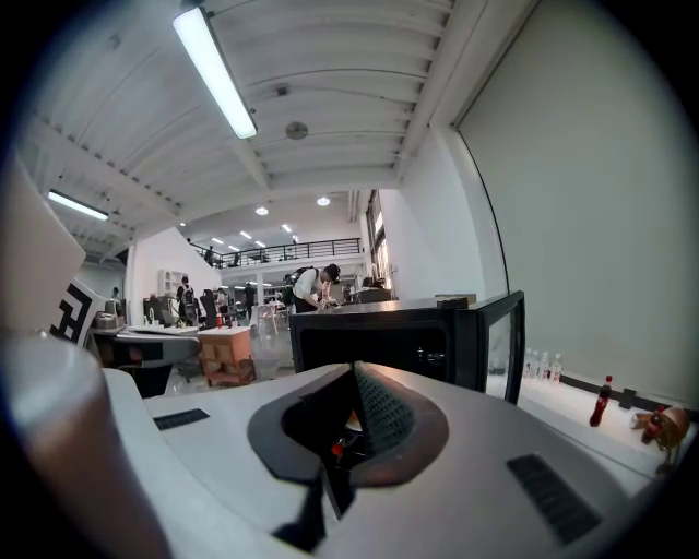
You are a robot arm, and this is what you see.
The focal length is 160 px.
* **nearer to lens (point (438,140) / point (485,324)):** Point (485,324).
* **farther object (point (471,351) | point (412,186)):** Point (412,186).
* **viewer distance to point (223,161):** 1.56 m.
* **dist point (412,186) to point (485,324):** 2.43 m.
